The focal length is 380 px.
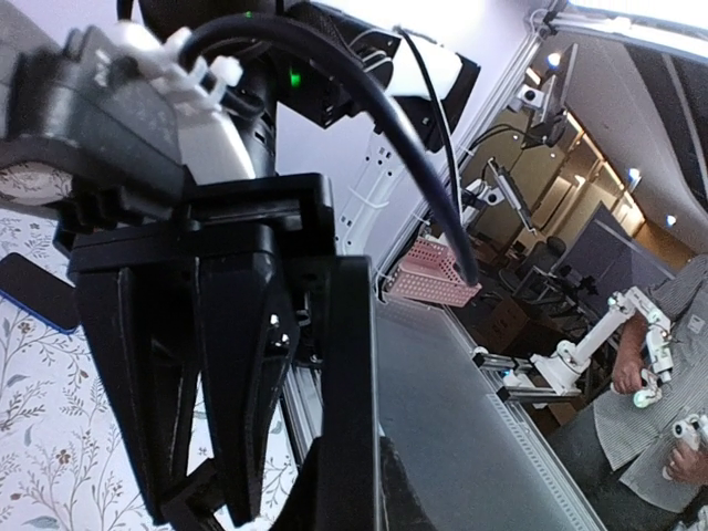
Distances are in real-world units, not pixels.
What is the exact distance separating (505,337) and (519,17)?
2403 millimetres

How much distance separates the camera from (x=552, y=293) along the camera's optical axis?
3253mm

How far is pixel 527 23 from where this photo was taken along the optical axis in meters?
0.65

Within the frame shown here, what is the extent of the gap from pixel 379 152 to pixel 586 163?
16.273 ft

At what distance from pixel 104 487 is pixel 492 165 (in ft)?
2.68

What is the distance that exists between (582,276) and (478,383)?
10.940ft

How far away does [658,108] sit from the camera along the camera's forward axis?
2.54 metres

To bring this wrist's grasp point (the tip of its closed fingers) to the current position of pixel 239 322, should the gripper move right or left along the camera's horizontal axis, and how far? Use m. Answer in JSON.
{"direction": "left", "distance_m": 0.029}

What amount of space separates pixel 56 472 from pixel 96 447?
0.05 metres

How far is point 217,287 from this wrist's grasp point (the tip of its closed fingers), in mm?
57

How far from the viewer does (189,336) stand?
128mm

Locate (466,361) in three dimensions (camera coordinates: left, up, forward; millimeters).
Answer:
(-267, -232, 823)

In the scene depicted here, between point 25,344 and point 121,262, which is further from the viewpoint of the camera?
point 25,344

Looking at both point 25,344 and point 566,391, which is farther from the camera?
point 566,391

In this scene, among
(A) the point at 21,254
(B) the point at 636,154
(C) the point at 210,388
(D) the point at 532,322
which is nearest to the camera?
(C) the point at 210,388

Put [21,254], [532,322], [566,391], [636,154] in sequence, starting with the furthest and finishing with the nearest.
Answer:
1. [636,154]
2. [532,322]
3. [566,391]
4. [21,254]

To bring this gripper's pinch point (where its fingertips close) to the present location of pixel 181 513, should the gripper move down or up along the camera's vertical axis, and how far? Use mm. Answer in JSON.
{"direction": "down", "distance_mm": 20}

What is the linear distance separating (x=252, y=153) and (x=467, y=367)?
2.570 ft

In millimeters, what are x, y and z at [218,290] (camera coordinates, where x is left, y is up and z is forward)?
(34, -8, 94)

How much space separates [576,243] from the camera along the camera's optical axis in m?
3.40

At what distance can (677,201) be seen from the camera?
347.4 centimetres

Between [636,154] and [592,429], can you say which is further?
[636,154]

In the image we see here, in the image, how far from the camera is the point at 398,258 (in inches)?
33.96

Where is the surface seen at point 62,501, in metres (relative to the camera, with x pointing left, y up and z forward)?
(0.237, -0.199, 0.203)

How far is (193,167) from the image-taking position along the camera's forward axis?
10.3cm

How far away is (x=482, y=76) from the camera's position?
27.63 inches

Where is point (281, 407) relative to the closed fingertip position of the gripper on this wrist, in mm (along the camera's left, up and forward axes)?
(88, -135, 357)
